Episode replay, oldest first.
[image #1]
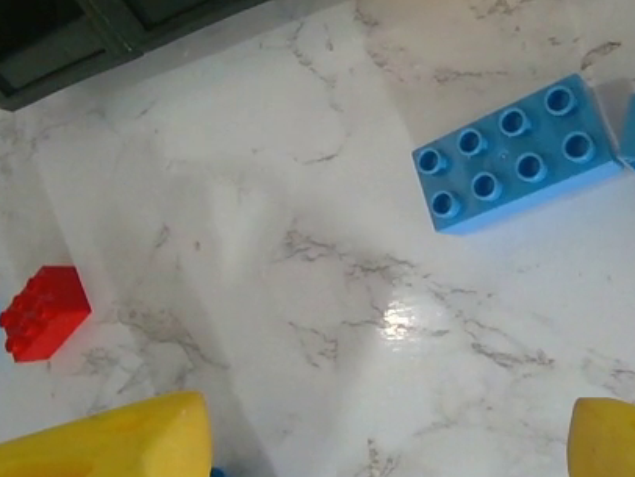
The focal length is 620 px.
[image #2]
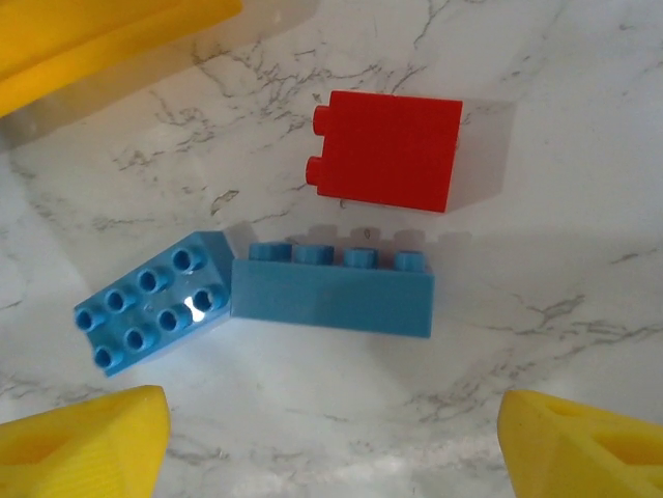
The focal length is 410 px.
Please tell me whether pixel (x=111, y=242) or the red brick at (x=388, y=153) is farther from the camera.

pixel (x=111, y=242)

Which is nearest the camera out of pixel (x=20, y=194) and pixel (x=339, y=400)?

pixel (x=339, y=400)

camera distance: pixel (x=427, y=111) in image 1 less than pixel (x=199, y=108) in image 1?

yes

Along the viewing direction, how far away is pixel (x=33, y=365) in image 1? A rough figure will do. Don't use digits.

thirty-nine centimetres

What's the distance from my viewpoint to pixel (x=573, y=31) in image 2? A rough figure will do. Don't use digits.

thirteen centimetres

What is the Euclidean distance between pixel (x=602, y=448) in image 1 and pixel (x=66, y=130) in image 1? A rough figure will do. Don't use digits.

thirty-seven centimetres

